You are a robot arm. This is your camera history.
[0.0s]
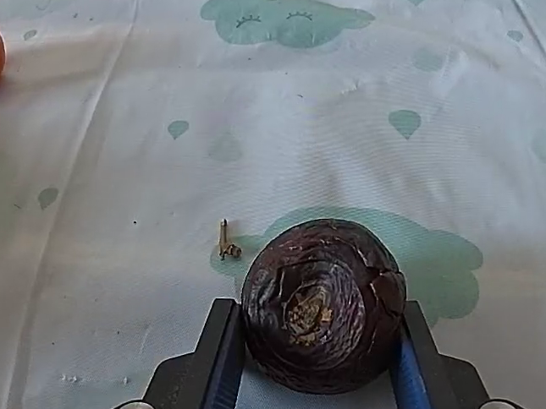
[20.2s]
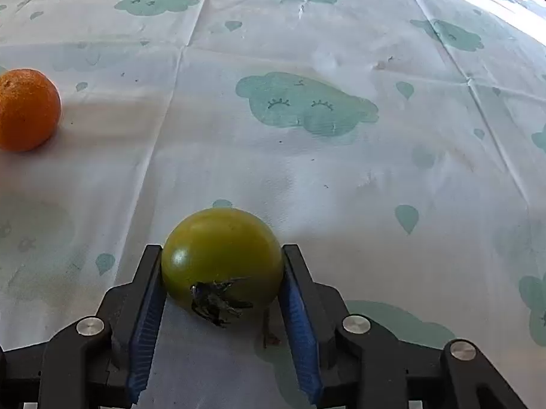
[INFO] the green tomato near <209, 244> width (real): 35 mm
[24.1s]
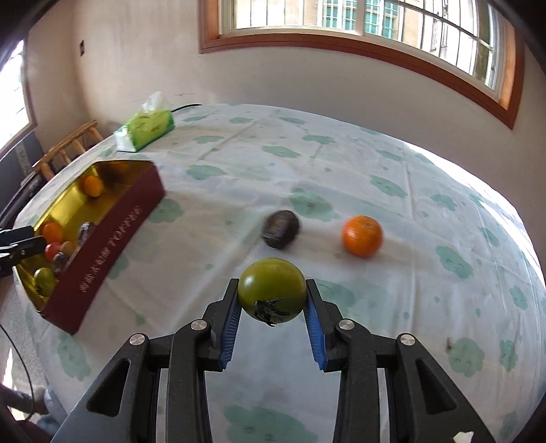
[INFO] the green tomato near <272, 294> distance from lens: 95 mm
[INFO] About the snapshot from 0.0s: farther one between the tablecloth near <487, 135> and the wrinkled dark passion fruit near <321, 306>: The tablecloth
